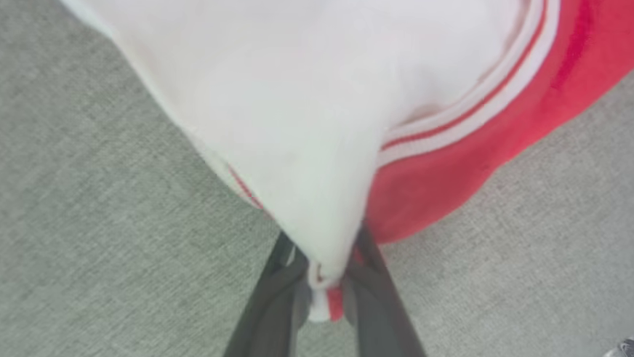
Operator: What's the distance from my viewpoint to the point at column 438, row 339? [inches] No need to be exact. Tell me briefly.
Robot: Approximately 5 in.
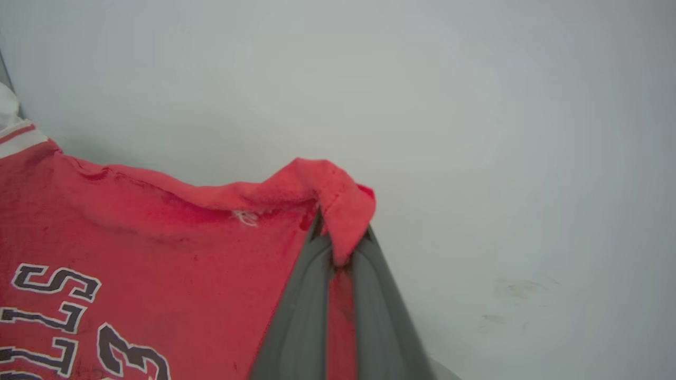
Operator: What's the distance from my viewpoint to the point at column 449, row 16? [inches] No need to be exact. Tell me briefly.
Robot: Approximately 12 in.
